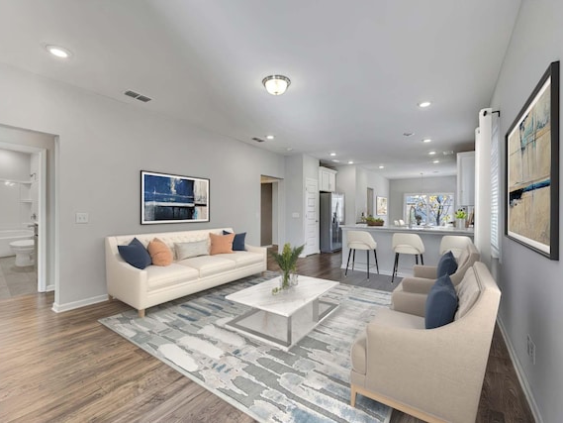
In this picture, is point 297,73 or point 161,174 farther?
point 161,174

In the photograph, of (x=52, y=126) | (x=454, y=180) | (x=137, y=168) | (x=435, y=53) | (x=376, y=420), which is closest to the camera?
(x=376, y=420)

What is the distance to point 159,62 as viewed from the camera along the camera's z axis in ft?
8.57

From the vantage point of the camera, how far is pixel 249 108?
3750 mm

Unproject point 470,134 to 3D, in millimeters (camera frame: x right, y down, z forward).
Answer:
(3482, -1429, 5003)

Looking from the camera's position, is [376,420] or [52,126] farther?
[52,126]

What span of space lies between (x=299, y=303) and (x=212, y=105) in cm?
284

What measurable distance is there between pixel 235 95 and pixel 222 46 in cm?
100

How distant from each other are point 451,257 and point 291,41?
2.45m

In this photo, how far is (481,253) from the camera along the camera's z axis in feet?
9.66

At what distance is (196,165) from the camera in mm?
4665

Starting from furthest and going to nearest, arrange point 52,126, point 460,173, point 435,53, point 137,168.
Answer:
point 460,173 → point 137,168 → point 52,126 → point 435,53

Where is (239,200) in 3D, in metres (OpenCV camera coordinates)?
(-0.89, -0.23, 5.59)

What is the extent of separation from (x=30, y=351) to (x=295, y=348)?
2.29 metres

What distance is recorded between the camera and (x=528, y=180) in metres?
1.67

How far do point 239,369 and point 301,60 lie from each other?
109 inches

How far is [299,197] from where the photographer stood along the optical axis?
6793 millimetres

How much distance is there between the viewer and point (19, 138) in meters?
3.51

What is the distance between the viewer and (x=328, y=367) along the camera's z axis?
210cm

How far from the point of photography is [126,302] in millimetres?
3082

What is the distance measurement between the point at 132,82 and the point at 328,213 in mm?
5601

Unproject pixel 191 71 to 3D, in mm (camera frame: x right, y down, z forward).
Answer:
(-953, -1467, 2775)

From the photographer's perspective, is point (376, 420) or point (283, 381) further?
point (283, 381)
